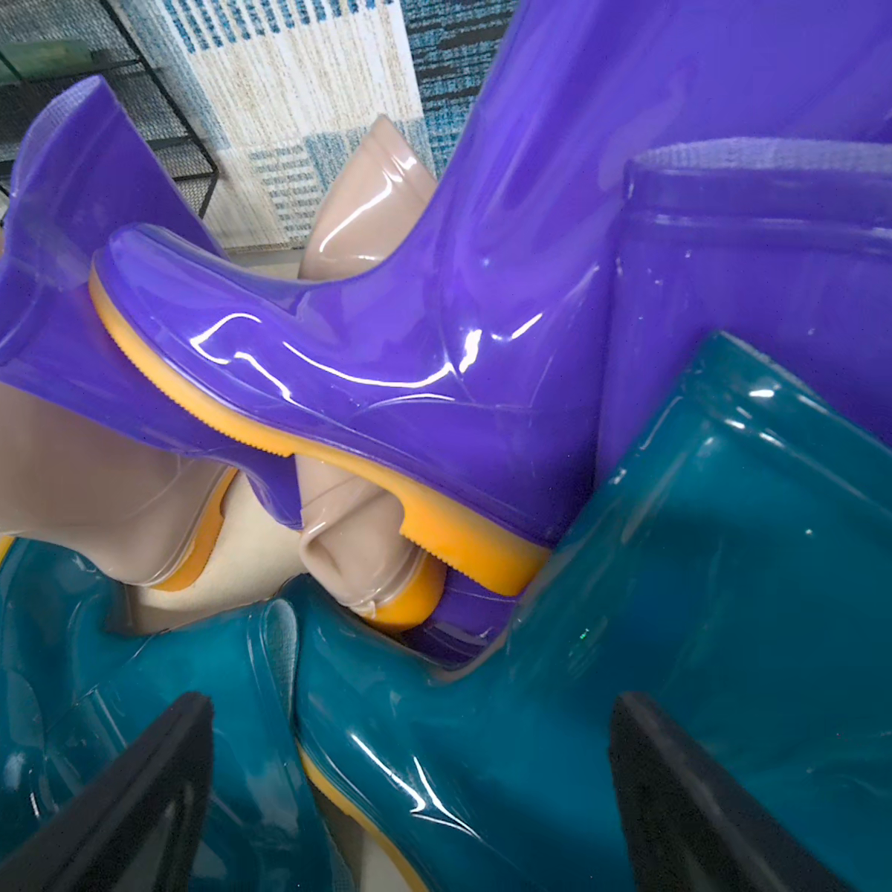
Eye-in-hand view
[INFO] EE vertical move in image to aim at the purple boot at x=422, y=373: Up.
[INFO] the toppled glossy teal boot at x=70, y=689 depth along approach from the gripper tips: 0.176 meters.
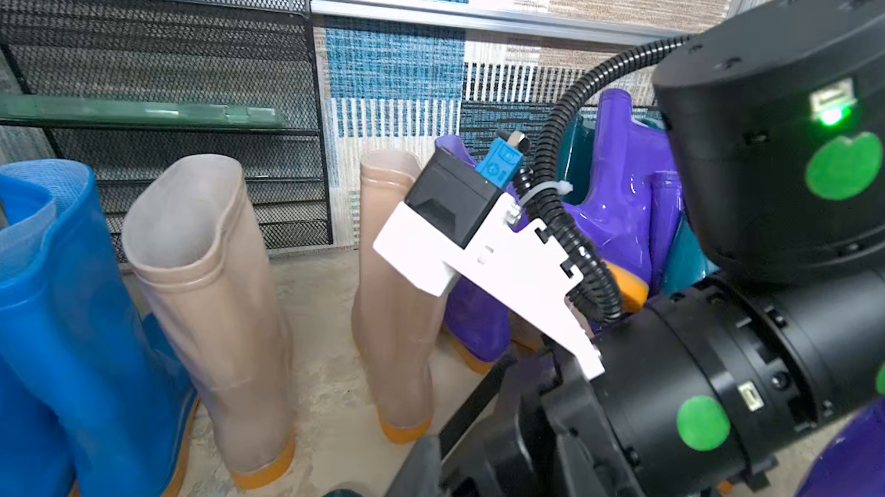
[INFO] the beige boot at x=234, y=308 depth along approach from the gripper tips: 0.159 meters.
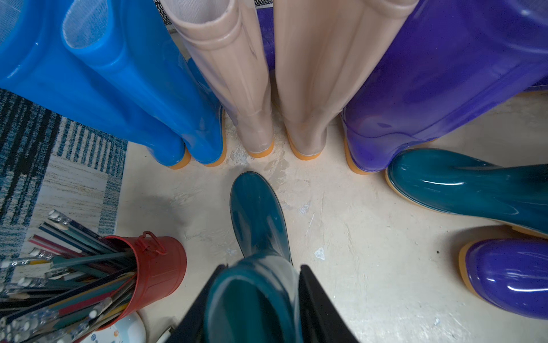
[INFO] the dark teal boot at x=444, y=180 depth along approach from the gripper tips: 0.174 meters.
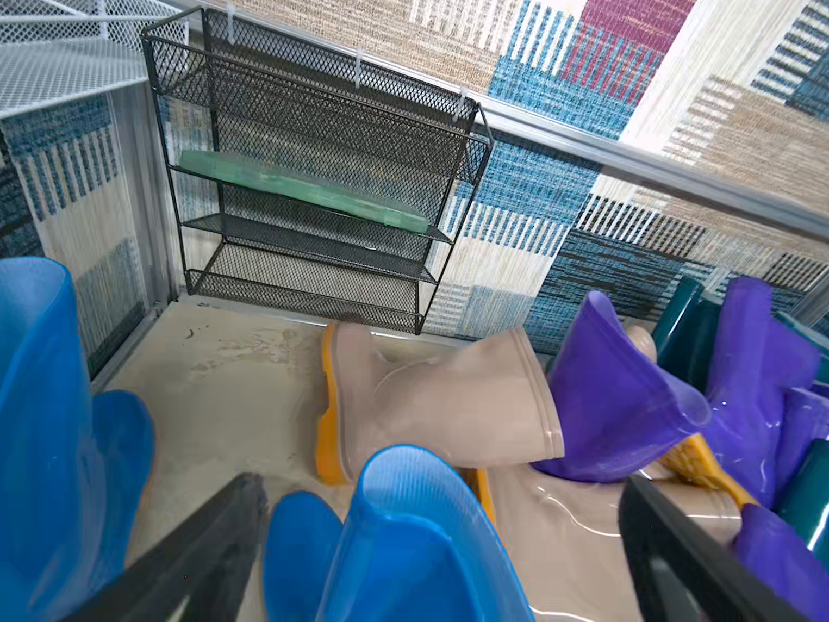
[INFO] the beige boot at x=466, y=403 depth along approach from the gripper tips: 0.243 meters.
